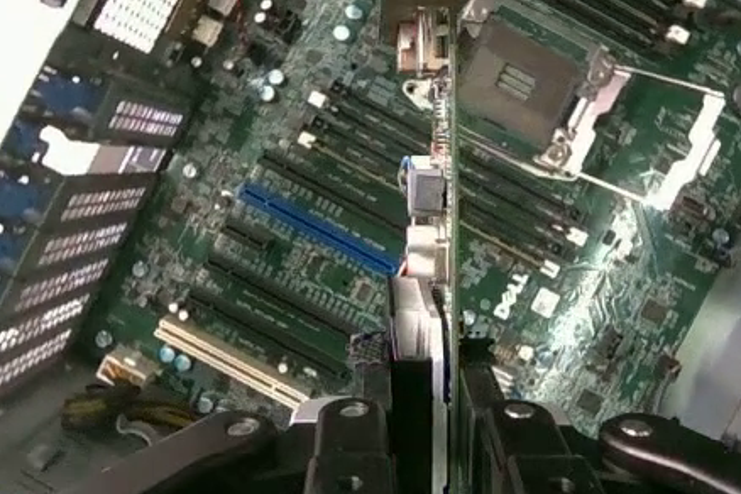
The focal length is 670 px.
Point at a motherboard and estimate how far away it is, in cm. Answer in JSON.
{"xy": [244, 295], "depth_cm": 35.1}
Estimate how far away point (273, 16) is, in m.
0.350
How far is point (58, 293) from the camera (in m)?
0.295
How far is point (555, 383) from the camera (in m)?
0.350
